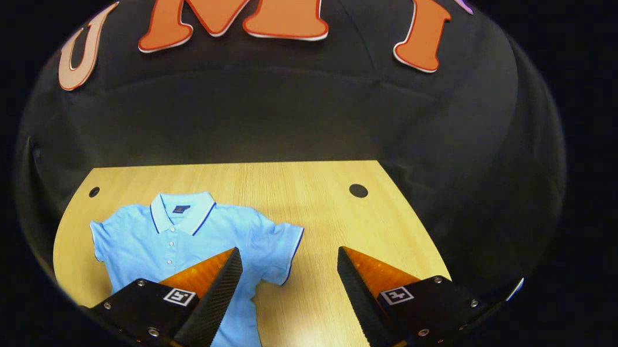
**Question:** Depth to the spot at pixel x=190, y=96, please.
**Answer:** 291 mm

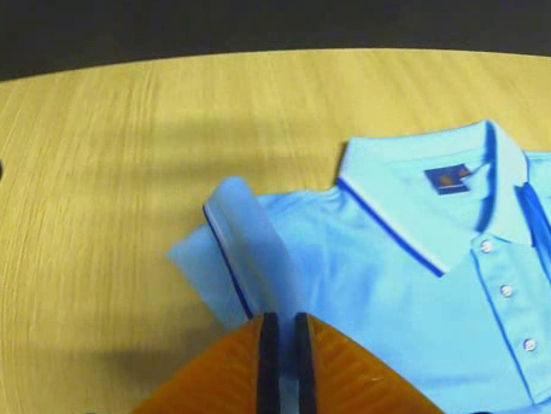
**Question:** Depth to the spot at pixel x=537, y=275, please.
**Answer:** 227 mm

